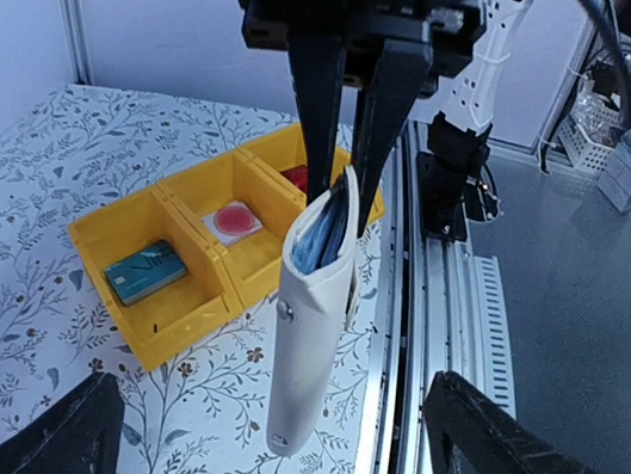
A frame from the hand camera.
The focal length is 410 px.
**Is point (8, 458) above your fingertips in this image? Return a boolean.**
False

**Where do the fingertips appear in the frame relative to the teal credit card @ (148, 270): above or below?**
Below

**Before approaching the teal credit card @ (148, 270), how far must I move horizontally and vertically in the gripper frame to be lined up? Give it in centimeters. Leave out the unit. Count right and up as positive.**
-14.5, -18.7

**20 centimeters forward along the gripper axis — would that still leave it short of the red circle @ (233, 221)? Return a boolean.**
True

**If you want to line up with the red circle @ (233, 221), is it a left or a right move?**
left

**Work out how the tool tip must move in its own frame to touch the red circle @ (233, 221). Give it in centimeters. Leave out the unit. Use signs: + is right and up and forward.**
-5.3, -17.0, 39.1

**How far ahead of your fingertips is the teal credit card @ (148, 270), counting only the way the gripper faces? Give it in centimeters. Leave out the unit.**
30.5

